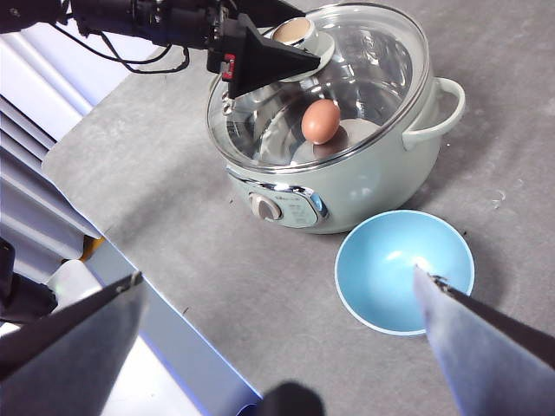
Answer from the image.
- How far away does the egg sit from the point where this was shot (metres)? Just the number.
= 0.450
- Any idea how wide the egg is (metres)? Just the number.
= 0.043
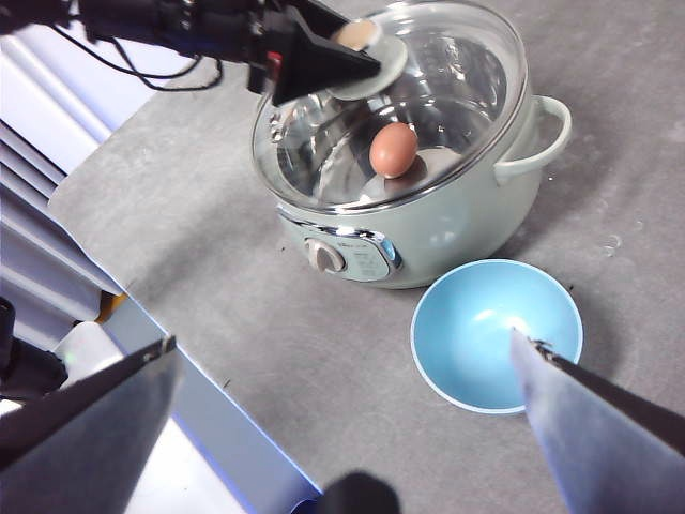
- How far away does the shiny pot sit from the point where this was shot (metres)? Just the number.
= 0.369
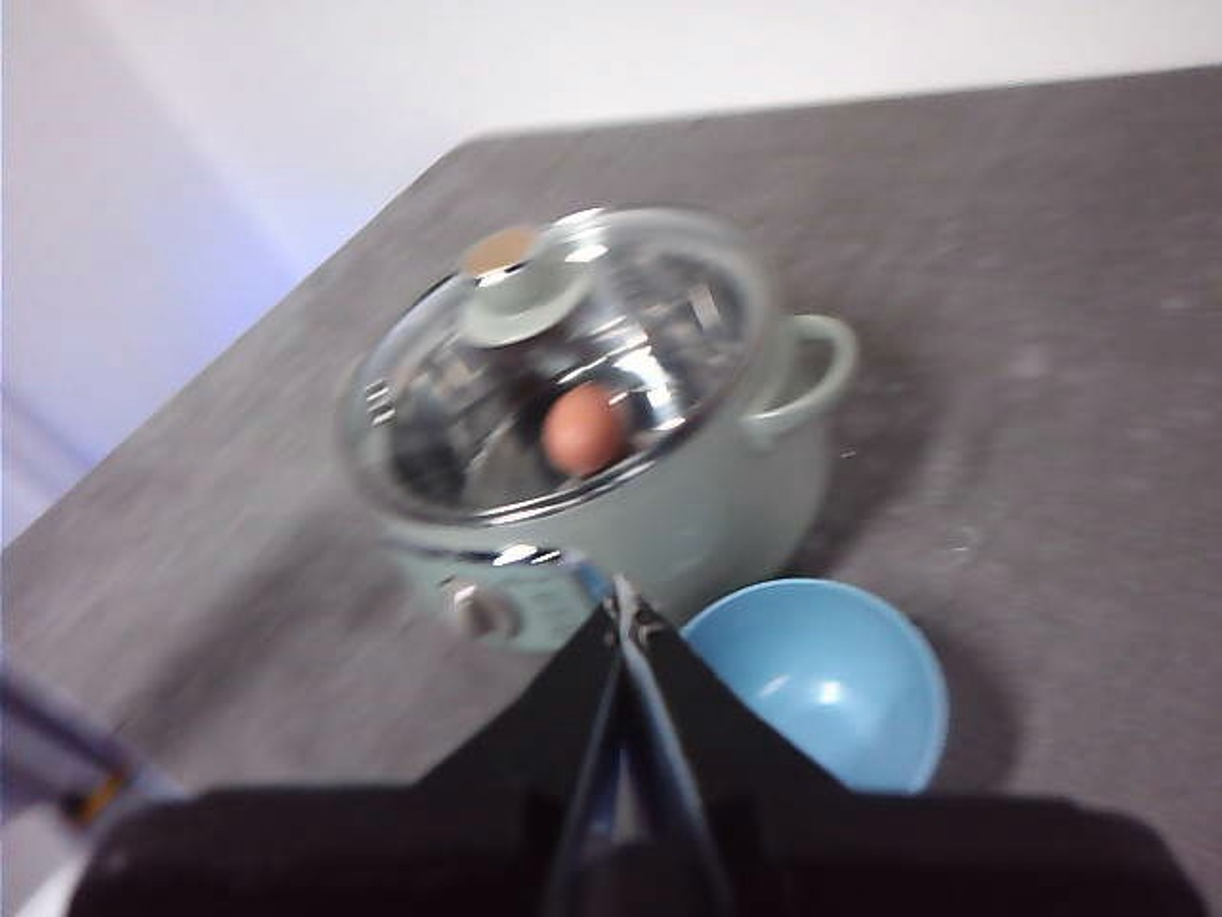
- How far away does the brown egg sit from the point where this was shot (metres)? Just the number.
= 0.475
